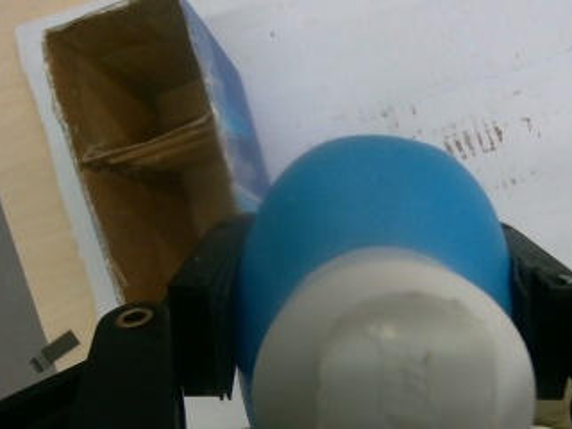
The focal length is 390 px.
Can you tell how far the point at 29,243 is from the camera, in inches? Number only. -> 19.1
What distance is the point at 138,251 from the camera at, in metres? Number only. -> 0.314
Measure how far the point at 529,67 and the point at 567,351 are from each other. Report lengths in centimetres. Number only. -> 42.5
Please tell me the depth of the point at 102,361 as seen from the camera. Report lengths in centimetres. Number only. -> 6.4
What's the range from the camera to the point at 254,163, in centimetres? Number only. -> 36.0
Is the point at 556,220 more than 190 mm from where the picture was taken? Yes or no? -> Yes
